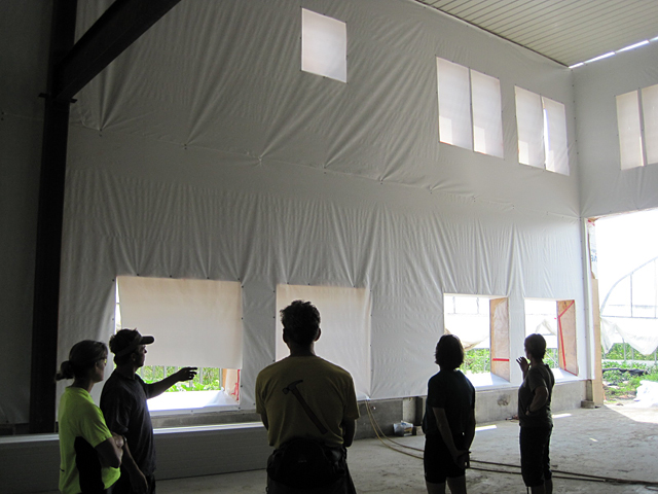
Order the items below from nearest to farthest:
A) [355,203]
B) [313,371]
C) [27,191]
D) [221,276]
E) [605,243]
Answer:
[313,371], [27,191], [221,276], [355,203], [605,243]

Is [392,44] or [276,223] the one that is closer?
[276,223]

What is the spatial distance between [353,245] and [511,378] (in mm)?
4099

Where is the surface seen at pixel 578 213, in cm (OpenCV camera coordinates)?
(507, -68, 1173)

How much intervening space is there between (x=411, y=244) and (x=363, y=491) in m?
4.33

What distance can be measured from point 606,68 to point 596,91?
1.49 feet

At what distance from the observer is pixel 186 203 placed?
265 inches

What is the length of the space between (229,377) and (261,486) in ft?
6.76

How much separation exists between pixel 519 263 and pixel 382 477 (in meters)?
5.87

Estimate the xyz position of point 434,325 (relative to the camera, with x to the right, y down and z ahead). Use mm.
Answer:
(1624, 1212, 8891)

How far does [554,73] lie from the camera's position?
38.5 ft

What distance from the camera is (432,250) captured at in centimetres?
902

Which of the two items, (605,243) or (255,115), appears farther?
(605,243)

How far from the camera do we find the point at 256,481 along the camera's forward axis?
5.49m

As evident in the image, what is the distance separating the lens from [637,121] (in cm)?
1103

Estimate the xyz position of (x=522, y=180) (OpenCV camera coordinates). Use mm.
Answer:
(3593, -1229, 10695)

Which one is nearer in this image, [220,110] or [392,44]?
[220,110]

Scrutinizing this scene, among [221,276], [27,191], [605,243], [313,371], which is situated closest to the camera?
[313,371]

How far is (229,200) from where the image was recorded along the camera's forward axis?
277 inches

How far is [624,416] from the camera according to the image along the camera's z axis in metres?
9.90

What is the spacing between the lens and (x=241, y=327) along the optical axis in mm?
6949

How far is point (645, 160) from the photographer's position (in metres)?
10.9

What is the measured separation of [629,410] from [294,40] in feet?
28.9
